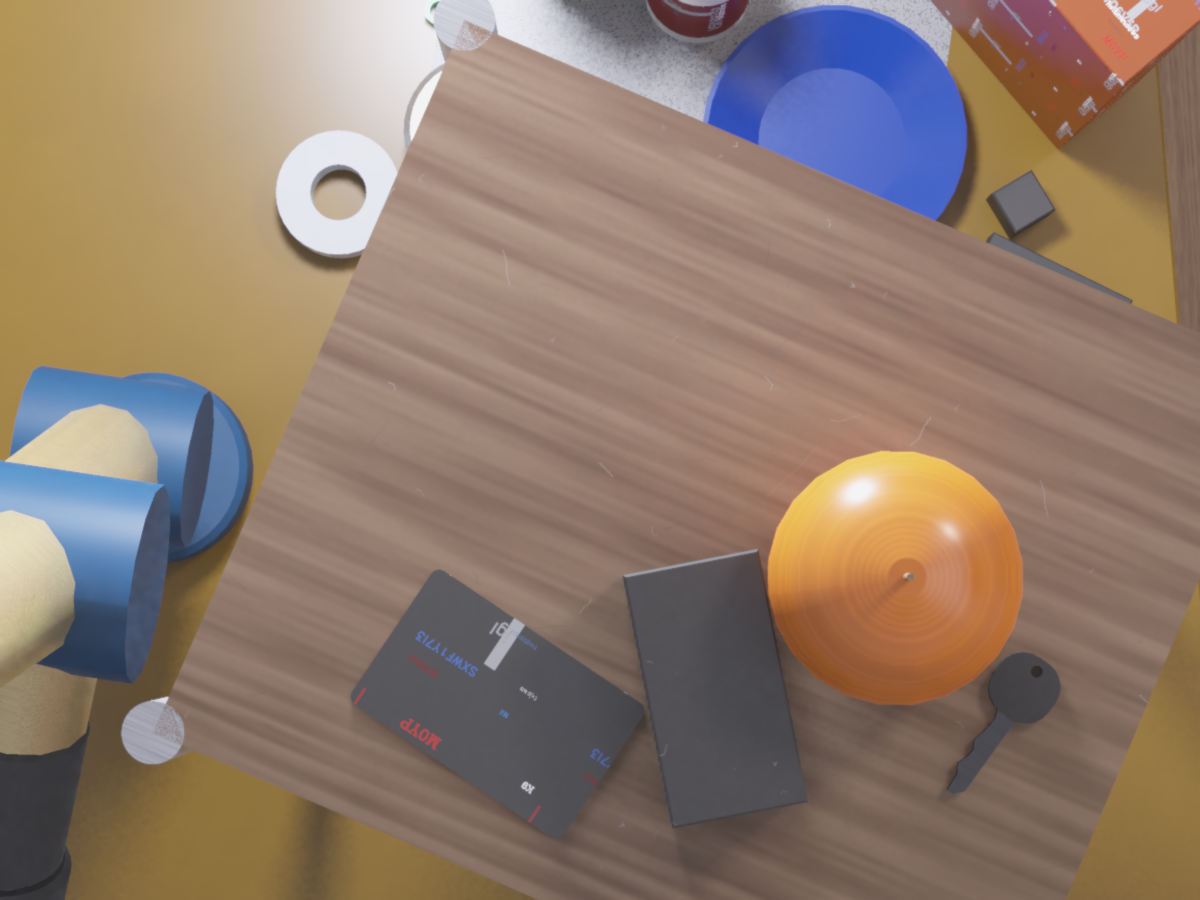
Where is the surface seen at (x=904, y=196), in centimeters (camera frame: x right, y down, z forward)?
(17.2, -14.4, 156.4)

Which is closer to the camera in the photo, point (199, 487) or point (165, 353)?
point (199, 487)

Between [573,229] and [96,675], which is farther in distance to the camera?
[96,675]

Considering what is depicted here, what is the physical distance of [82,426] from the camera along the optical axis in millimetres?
1325

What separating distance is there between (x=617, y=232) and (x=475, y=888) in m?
0.697

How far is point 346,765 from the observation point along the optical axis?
930 mm

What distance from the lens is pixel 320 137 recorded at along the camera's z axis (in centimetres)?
155.7

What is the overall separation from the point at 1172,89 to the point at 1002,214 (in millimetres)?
956

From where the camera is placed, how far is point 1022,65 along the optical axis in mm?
1510

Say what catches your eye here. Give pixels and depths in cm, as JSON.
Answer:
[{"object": "card", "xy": [497, 703], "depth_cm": 93.0}, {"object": "box", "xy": [715, 688], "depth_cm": 89.6}]

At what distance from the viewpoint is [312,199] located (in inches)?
61.69

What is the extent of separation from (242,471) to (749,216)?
0.650m

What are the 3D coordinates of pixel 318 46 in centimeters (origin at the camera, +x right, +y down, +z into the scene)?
(-16.1, -23.1, 157.9)

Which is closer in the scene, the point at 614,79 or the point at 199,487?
the point at 199,487

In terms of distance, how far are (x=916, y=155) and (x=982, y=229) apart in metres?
0.057

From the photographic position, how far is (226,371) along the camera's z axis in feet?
5.149

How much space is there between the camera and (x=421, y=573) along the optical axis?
36.74 inches

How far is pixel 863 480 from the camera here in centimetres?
87.2
